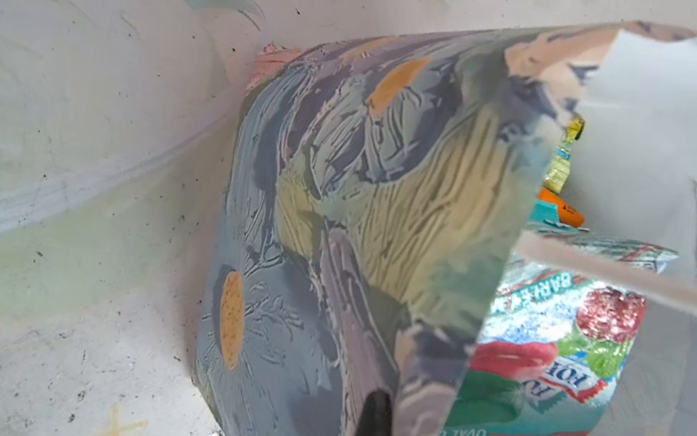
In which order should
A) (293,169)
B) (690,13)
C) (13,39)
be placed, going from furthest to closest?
(690,13) > (13,39) > (293,169)

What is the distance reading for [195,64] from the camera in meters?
0.30

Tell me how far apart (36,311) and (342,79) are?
0.754 ft

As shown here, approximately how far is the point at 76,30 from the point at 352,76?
20.5cm

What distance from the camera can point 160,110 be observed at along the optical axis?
29.2 centimetres

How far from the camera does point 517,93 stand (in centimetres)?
8.2

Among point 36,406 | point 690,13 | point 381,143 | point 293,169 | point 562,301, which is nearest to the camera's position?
point 381,143

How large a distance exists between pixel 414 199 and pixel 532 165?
0.03m

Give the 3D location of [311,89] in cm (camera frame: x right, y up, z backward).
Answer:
(-1.2, 4.2, -16.2)

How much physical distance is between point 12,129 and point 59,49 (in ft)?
0.15

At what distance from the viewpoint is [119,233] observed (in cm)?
29.4

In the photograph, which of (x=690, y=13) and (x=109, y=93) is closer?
(x=109, y=93)

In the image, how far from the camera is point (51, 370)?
29.2cm

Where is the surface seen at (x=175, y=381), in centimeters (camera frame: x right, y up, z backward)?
(-10.1, -9.0, -31.9)

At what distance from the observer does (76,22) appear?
269 mm

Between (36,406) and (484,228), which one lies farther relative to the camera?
(36,406)

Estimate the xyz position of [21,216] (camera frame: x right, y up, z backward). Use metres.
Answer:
(-0.168, 0.003, -0.274)

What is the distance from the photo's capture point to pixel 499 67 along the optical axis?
87 millimetres

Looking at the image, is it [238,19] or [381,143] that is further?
[238,19]

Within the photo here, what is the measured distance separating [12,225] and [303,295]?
0.21 m

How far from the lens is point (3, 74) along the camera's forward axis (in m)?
0.26

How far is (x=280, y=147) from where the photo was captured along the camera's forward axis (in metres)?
0.17

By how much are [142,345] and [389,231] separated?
0.25 meters
